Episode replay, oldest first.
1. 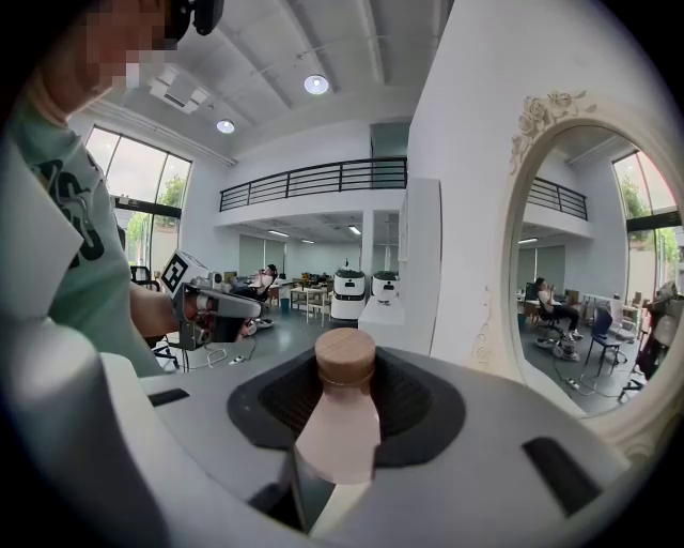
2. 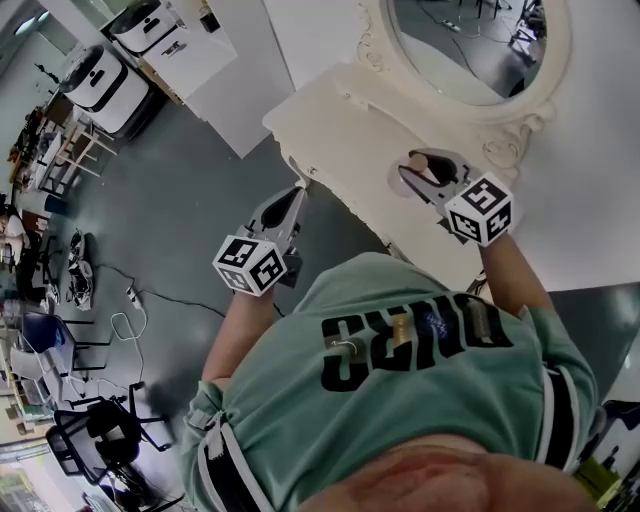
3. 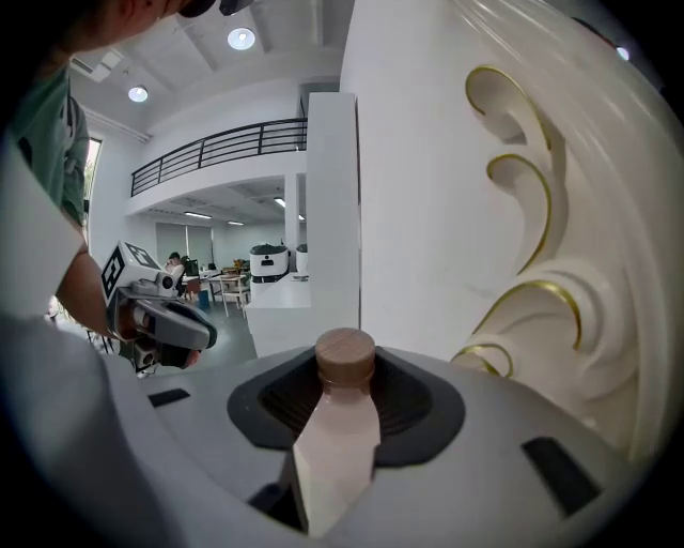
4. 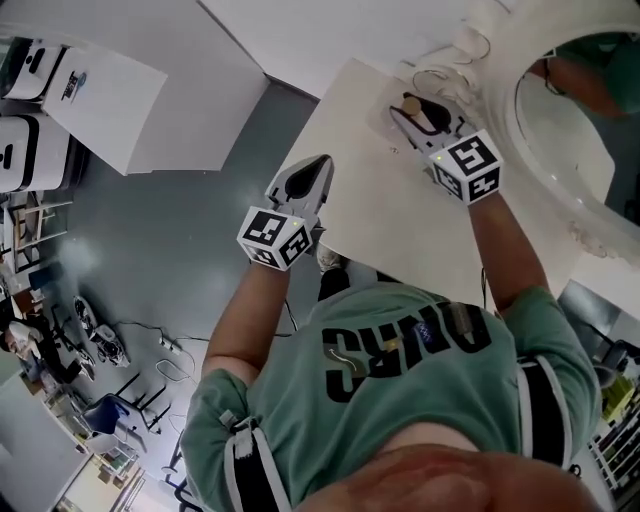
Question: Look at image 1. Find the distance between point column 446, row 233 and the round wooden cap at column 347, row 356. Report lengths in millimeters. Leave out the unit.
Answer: 1212

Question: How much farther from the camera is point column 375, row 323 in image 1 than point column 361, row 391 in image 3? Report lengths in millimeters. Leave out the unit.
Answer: 1184

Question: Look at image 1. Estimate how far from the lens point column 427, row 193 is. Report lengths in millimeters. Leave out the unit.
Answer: 1105

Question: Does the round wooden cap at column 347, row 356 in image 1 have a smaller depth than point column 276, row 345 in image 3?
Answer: Yes.

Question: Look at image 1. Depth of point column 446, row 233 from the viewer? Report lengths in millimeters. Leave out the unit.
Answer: 1012

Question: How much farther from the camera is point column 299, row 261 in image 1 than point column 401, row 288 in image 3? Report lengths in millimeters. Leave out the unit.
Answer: 6440

